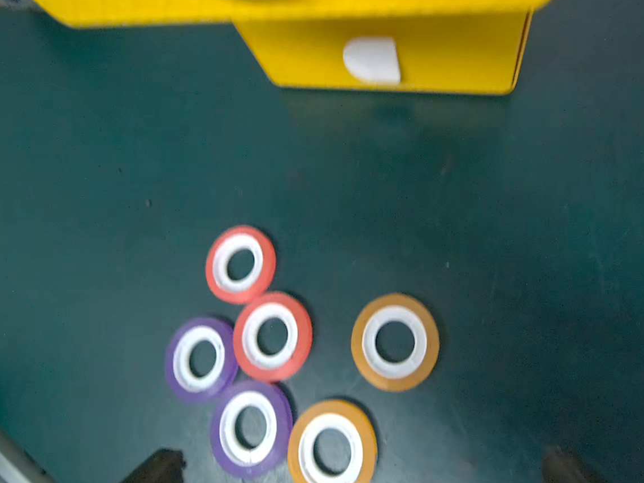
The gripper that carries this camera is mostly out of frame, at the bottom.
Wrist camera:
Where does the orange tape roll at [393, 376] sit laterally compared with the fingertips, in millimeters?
Right: 25 millimeters
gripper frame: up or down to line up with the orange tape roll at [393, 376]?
Down
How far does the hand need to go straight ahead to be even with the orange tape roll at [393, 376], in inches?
4.6 inches
